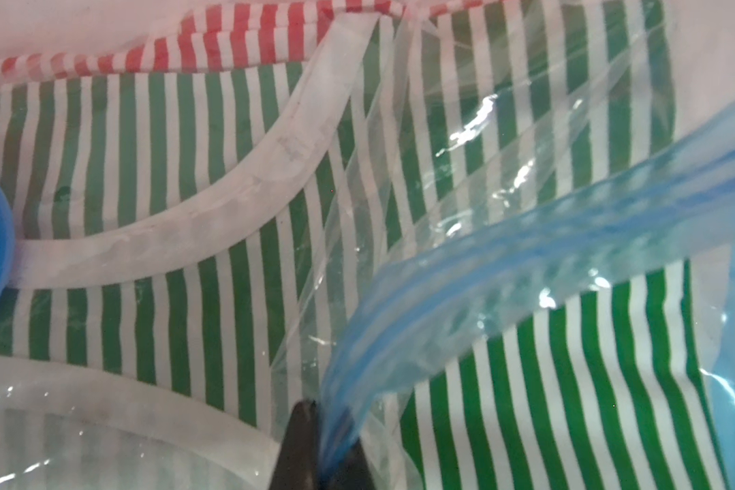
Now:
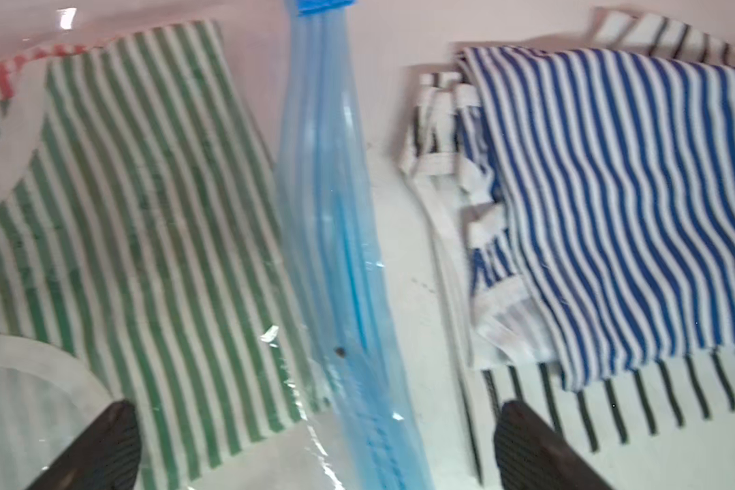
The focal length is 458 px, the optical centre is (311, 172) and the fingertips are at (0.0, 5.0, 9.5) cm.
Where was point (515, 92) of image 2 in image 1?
out of view
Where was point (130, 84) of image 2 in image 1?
[492, 83]
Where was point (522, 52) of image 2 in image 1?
out of view
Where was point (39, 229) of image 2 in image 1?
[310, 273]
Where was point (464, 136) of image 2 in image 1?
out of view
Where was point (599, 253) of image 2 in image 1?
out of view
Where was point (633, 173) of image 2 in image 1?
out of view
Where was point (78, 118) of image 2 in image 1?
[394, 118]
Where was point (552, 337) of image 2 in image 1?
out of view
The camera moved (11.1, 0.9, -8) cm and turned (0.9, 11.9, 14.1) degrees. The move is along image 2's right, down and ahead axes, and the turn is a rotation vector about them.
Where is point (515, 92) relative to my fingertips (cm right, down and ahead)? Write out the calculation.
In image 1: out of view, so can't triangulate
Depth by eye ≈ 26.9 cm
Right of the camera ≈ 12.0 cm
Down from the camera ≈ -4.4 cm
Offset = (right, down, depth) - fingertips = (12.0, -4.4, 26.9) - (0.0, 5.0, 9.5) = (12.0, -9.4, 17.4) cm
Between the fingers? no
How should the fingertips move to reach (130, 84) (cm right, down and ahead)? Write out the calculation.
In image 1: (492, 83)
Lens distortion: small
Without the rotation = (492, 83) rotated by (-0.9, -11.9, -14.1) degrees = (365, 67)
Shift in x = 365 - 130 = 235 px
Pixels from centre = 365 - 311 = 54 px
Depth = (focal length * move right - pixels from centre * move ahead) / shift = (458 * 11.1 - 54 * (-8)) / 235 = (5083.8 - (-432)) / 235 = 5515.8 / 235 = 23.5 cm
Right of the camera ≈ -9.3 cm
Down from the camera ≈ -4.2 cm
Offset = (right, down, depth) - fingertips = (-9.3, -4.2, 23.5) - (0.0, 5.0, 9.5) = (-9.3, -9.2, 14.0) cm
Between the fingers? no
